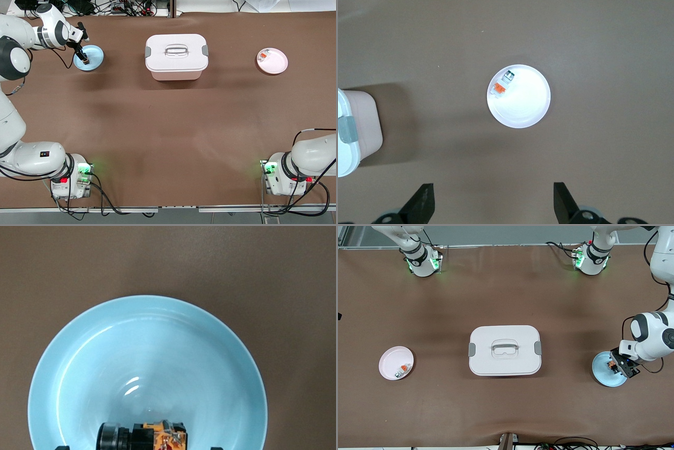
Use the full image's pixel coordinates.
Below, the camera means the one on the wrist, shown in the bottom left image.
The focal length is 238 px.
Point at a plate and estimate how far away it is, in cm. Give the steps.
Location: (141, 356)
Endpoints: (28, 405), (267, 405)
Span in the image = 267 − 28 = 239 px
True span ≈ 18.4 cm
Depth = focal length × true span ÷ span in the image = 238 × 18.4 ÷ 239 = 18.3 cm
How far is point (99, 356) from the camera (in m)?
0.19
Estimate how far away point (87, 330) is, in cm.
18.8
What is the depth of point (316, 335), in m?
0.19
